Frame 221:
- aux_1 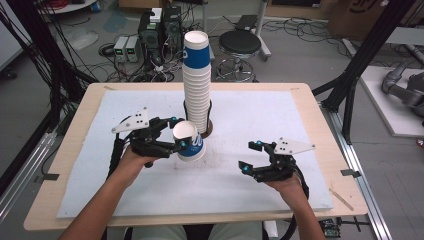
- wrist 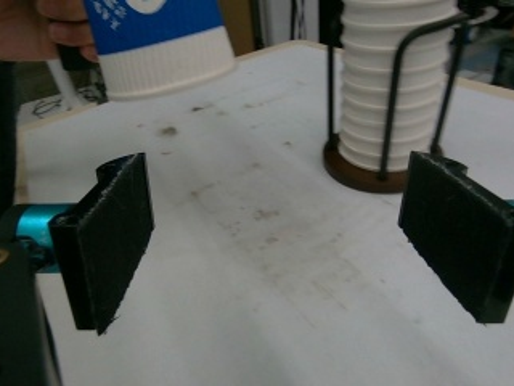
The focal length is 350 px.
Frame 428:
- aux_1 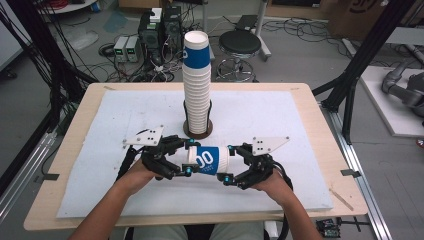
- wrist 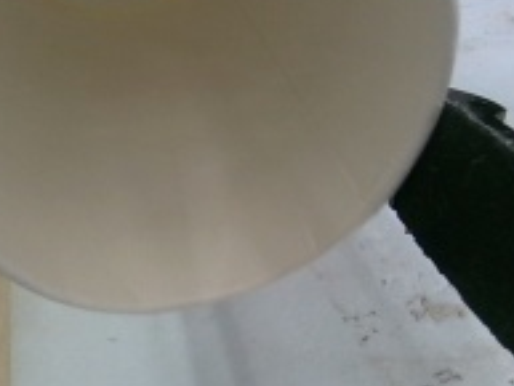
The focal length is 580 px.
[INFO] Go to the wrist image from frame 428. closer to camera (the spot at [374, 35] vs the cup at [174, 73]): spot at [374, 35]
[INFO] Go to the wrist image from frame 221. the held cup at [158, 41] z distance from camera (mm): 166
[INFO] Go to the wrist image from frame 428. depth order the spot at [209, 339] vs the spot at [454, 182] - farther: spot at [209, 339]
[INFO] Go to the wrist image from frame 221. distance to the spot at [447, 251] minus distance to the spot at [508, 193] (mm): -187
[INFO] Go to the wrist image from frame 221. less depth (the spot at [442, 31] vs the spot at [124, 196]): spot at [124, 196]
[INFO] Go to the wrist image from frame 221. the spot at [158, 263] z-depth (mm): 261
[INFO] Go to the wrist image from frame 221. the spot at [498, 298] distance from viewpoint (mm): 77
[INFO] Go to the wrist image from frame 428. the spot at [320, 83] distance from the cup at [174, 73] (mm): 47
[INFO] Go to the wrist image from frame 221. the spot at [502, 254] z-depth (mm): 73
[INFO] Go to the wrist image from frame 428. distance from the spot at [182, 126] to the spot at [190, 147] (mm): 7
